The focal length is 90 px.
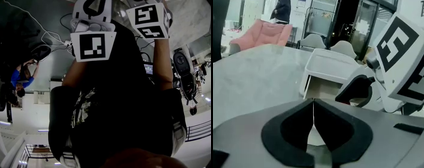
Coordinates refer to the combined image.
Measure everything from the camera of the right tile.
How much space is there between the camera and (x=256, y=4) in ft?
6.18

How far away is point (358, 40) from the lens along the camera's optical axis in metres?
3.31

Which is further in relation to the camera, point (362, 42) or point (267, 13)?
point (362, 42)

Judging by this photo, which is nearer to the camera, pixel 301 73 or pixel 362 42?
pixel 301 73

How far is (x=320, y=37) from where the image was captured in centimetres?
156.1

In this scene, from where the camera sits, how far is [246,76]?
25.1 centimetres

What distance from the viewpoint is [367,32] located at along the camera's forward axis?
10.163 ft

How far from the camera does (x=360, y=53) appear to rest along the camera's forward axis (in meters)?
3.65

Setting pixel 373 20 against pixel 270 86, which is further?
pixel 373 20

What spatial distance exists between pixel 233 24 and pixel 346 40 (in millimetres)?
5506

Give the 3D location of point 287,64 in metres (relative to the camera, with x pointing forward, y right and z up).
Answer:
(0.400, -0.143, 0.087)

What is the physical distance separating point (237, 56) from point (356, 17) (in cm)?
392.4

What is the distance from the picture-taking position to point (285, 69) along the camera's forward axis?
1.176 ft

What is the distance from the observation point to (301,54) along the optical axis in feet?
1.81

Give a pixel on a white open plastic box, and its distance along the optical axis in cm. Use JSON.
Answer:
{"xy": [330, 67], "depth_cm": 32.9}

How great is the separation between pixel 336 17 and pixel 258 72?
357.2cm

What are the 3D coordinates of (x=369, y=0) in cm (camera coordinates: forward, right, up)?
(228.8, 214.0, 307.8)

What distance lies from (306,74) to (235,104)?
7.46 inches
